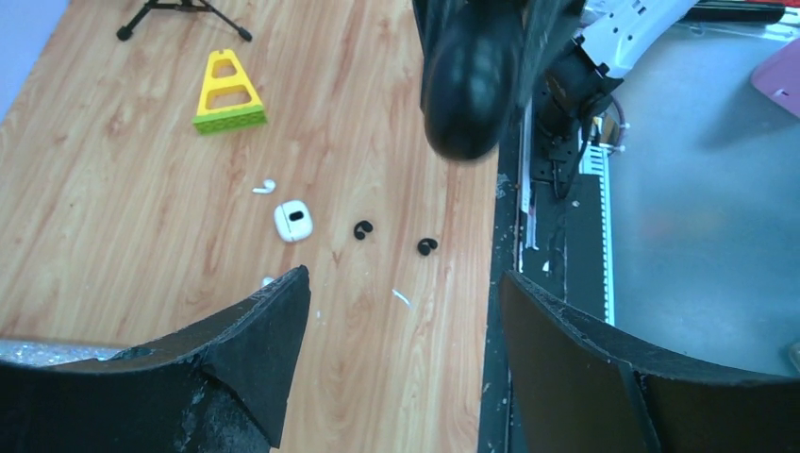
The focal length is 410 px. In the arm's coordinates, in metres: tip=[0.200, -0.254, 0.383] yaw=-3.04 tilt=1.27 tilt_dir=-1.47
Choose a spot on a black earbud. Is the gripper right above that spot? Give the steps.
Black earbud: pixel (362, 228)
Spot straight below the gripper: (394, 357)
Offset right in the picture ≈ -0.047 m
Offset up in the picture ≈ 0.163 m
Picture right, in the arm's axes = (cos(yaw), sin(yaw)) = (cos(-3.04), sin(-3.04)) = (-0.995, -0.101)
Picture up, in the arm's axes = (-sin(yaw), cos(yaw)) = (0.101, -0.995)
Move = offset right × picture right + offset up × picture up = -0.047 × (-0.995, -0.101) + 0.163 × (0.101, -0.995) = (0.063, -0.157) m
New position = tip + move = (0.200, -0.254) + (0.063, -0.157) = (0.263, -0.411) m
Length of the move = √(0.063² + (-0.157)²) = 0.169 m
Lined up (within 0.02 m)? 0.169 ≥ 0.02, so no
